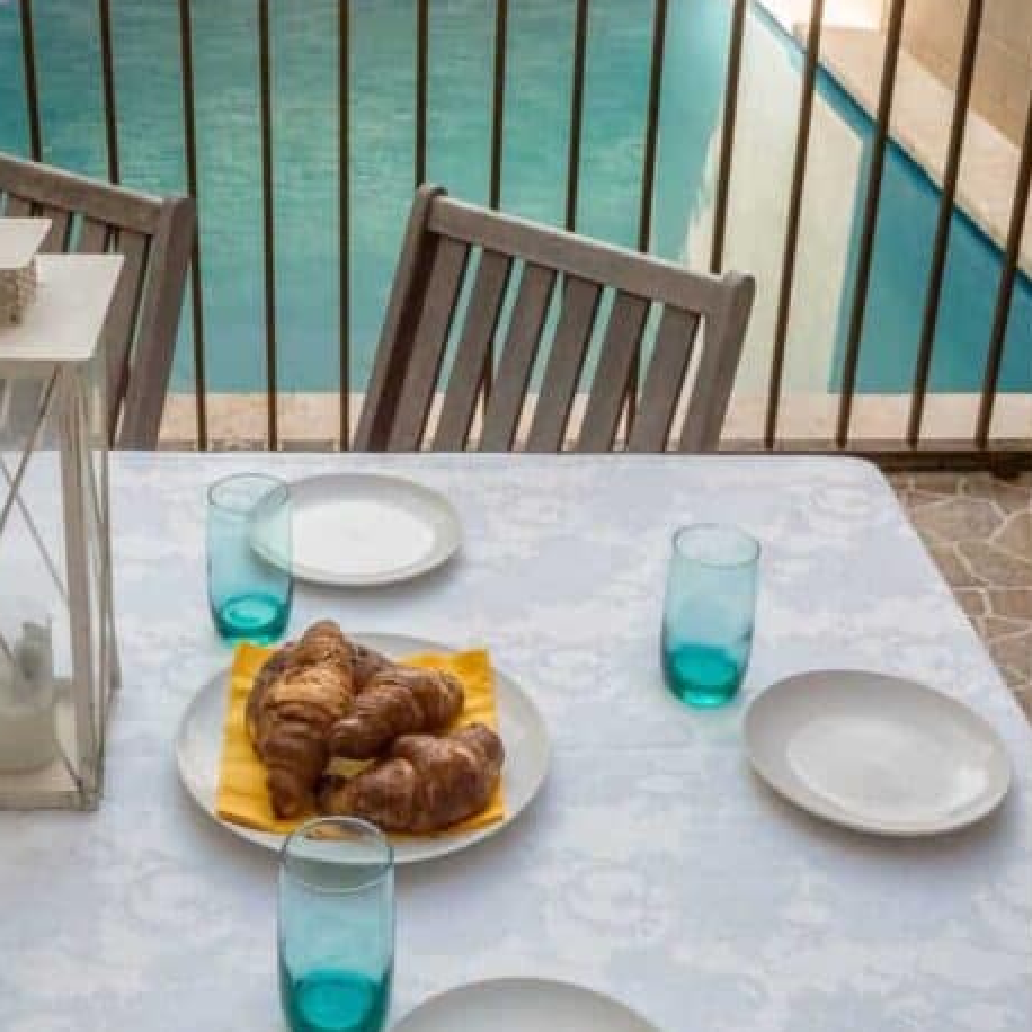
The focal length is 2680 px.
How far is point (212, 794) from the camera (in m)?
1.847
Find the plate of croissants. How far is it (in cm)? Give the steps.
Location: (361, 740)
Edges: (176, 735), (546, 749)
Size in the image = √((546 − 176)² + (749 − 735)²) = 370 px
True size ≈ 25.3 cm
Distance = focal length × true size ÷ size in the image = 2680 × 25.3 ÷ 370 = 183.3 cm
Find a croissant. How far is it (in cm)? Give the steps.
Location: (300, 713)
Edges: (276, 814), (321, 623)
Size in the image = √((321 − 276)² + (814 − 623)²) = 196 px
True size ≈ 13.4 cm
Distance = focal length × true size ÷ size in the image = 2680 × 13.4 ÷ 196 = 183.2 cm
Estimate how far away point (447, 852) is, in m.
1.786
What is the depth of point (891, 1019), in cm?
166.9
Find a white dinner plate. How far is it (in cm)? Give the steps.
Location: (406, 850)
Edges: (176, 751), (546, 755)
Size in the image = √((546 − 176)² + (755 − 751)²) = 370 px
True size ≈ 26.2 cm
Distance = focal length × true size ÷ size in the image = 2680 × 26.2 ÷ 370 = 189.8 cm
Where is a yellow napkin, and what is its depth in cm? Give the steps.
Location: (251, 771)
Edges: (221, 760), (496, 713)
Size in the image = √((496 − 221)² + (760 − 713)²) = 279 px
True size ≈ 19.4 cm
Distance = focal length × true size ÷ size in the image = 2680 × 19.4 ÷ 279 = 186.4 cm
